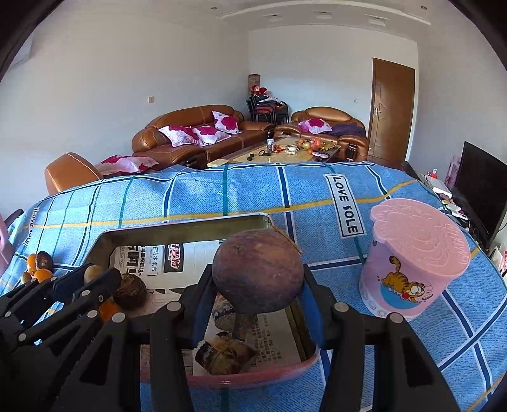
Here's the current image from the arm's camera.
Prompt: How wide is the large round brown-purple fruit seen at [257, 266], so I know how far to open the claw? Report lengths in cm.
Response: About 4.5cm.

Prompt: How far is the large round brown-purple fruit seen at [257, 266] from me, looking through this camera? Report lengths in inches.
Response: About 3.4in.

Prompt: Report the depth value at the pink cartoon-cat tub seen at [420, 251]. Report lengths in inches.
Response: About 3.9in.

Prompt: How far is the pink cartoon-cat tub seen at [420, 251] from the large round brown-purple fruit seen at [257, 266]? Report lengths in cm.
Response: About 11.4cm.

